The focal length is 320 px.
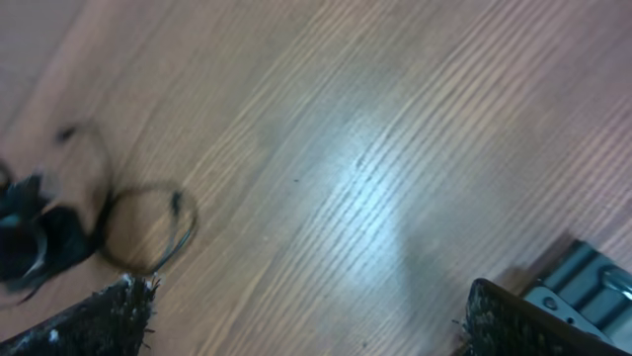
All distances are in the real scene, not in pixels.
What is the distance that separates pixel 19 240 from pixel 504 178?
19.58 inches

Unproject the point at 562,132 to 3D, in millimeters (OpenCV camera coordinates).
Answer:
(235, -42, 299)

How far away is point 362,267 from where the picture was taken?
0.349m

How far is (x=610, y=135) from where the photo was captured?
0.287 metres

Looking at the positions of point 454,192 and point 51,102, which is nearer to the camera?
point 454,192

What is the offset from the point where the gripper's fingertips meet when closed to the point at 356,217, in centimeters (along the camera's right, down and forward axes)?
(4.9, 1.0, 26.2)

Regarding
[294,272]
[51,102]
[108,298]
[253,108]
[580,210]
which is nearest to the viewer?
[108,298]

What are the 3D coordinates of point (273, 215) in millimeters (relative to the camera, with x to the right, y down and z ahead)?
(-49, 47, 390)

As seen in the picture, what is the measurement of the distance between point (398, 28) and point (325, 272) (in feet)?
0.943

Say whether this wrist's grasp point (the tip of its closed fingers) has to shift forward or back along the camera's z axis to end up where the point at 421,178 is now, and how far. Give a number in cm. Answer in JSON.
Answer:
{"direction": "forward", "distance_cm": 24.3}

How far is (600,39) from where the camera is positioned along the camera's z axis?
0.296 meters

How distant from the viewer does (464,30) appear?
33.6 cm

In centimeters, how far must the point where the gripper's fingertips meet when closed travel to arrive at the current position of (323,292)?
28.4

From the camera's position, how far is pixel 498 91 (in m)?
0.320

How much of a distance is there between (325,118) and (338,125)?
0.72 inches

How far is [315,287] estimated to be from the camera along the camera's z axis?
0.365 m

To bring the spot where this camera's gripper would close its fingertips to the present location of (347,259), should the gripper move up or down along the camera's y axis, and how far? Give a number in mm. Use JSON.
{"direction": "down", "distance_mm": 57}

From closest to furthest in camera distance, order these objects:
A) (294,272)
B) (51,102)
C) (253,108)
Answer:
1. (294,272)
2. (253,108)
3. (51,102)

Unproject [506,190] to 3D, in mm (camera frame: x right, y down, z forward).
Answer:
(188, 14, 311)

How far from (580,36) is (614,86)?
2.24 inches

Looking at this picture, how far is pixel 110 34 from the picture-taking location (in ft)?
1.681

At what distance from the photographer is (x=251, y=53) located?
42.0cm

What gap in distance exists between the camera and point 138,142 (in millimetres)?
471

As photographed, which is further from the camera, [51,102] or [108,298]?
[51,102]

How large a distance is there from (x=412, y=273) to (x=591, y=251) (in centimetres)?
15.3

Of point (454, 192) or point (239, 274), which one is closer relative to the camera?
point (454, 192)

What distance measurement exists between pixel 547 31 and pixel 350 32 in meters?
0.200
